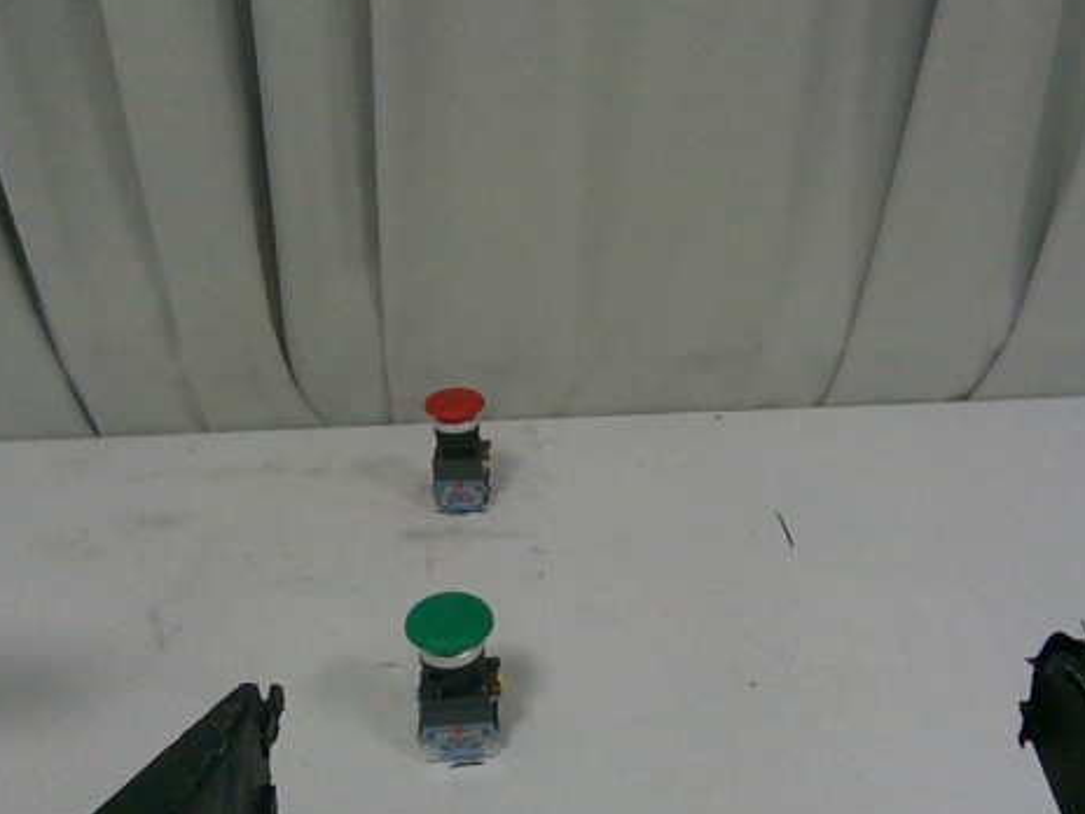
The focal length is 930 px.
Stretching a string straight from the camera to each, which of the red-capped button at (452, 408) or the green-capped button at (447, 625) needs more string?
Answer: the red-capped button
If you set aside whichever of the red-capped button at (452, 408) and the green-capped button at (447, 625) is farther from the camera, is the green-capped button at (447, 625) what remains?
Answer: yes
